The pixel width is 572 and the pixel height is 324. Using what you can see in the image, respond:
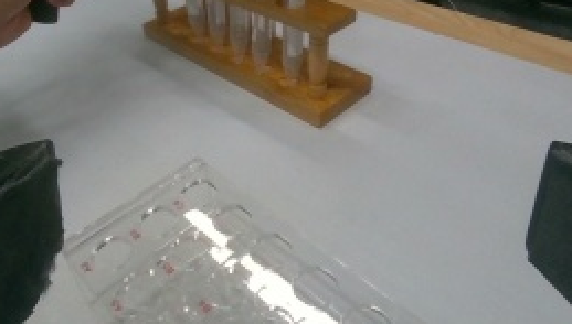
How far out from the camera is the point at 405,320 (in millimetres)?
181

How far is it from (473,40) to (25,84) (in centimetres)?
44.6

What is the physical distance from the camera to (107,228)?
0.695ft

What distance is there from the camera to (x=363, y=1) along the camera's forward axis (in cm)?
58.2

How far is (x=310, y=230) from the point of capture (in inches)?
11.76

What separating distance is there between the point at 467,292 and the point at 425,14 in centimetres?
37.2

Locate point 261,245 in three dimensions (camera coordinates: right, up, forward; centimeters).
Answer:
(-1.1, -3.5, 20.6)

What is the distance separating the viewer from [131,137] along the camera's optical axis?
0.37 m

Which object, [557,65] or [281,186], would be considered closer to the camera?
[281,186]

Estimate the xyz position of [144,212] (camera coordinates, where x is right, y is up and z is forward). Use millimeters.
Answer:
(-65, -23, 218)

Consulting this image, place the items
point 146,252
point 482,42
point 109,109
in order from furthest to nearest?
point 482,42, point 109,109, point 146,252

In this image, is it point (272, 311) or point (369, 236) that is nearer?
point (272, 311)

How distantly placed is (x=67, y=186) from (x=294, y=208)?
0.16m

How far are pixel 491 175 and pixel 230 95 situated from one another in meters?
0.21

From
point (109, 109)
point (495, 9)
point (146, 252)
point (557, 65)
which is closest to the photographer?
point (146, 252)

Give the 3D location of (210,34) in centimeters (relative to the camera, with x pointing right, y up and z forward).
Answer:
(-7.0, 11.8, 43.3)

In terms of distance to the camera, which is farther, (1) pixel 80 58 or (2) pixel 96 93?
(1) pixel 80 58

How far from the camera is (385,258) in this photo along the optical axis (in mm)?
283

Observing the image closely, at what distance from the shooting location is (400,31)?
1.572ft

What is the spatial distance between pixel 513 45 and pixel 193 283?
0.43 m

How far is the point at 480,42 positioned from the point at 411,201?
0.857 ft

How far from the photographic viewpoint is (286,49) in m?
0.37

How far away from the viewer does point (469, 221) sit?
0.992 ft
